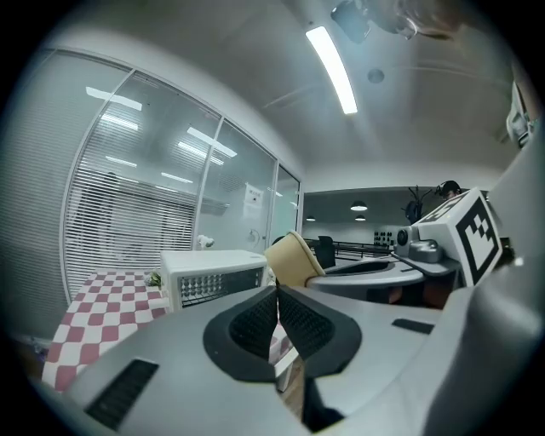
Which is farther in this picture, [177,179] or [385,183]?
[385,183]

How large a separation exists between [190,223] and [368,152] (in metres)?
3.161

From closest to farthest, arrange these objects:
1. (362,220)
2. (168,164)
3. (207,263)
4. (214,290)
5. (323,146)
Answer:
(207,263) < (214,290) < (168,164) < (323,146) < (362,220)

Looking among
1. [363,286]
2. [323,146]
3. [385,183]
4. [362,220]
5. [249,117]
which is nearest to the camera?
[363,286]

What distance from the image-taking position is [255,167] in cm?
163.8

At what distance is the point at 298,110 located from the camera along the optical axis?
1.868 m

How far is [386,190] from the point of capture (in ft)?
6.261

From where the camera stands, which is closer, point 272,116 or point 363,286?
point 363,286

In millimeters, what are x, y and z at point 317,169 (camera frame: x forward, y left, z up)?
(2686, -974, 1122)

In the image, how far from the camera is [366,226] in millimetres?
5532

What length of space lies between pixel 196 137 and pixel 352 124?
8.499ft

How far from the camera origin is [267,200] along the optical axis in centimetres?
184.7

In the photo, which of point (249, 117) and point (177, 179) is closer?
point (177, 179)

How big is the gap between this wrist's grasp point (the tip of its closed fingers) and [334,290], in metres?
0.049

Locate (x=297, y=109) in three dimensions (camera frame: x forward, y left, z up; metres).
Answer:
(1.849, -0.425, 1.946)

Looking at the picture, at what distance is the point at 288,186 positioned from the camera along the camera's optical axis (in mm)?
2374

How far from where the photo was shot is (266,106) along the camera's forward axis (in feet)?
5.209

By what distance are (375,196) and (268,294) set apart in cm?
633.3

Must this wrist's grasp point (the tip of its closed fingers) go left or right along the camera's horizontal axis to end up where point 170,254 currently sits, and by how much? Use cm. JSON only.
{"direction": "left", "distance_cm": 37.8}

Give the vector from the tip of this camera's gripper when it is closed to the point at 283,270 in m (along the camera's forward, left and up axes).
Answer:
(0.021, -0.003, -0.001)

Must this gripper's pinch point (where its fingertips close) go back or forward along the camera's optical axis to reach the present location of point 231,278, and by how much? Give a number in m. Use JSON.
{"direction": "forward", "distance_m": 0.498}

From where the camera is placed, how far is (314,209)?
5.929m

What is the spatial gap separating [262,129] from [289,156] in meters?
0.755

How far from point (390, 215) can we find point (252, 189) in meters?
6.844

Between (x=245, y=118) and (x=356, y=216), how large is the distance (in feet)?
20.190

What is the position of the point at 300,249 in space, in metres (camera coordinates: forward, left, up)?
(0.127, -0.027, -0.031)

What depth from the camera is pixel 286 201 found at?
232.2cm
